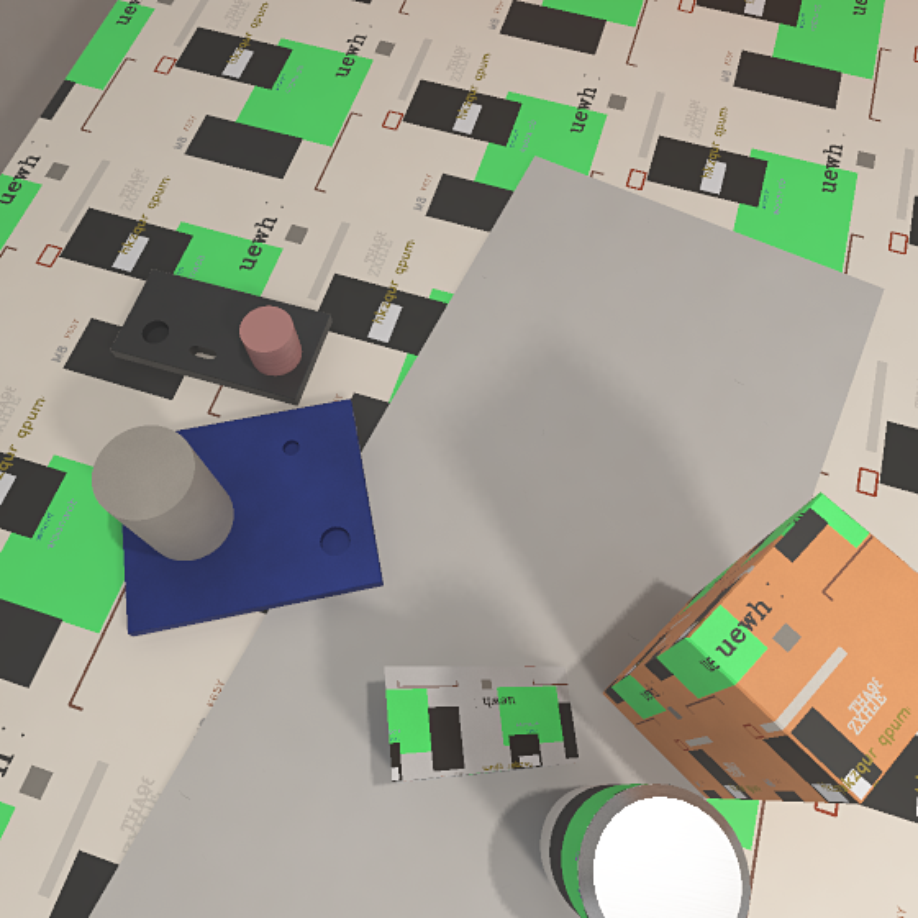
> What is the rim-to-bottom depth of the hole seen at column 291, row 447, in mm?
4
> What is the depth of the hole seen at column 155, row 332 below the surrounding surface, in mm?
7
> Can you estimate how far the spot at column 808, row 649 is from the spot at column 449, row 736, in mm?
159
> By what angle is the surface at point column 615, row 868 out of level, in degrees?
0
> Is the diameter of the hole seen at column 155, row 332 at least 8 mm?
yep
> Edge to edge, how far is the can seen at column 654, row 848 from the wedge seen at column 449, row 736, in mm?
11
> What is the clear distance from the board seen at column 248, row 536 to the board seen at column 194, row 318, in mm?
6
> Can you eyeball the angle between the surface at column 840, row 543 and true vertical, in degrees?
90
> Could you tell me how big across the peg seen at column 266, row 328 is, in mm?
29
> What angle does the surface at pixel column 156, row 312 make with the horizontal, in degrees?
1
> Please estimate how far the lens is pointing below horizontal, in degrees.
68
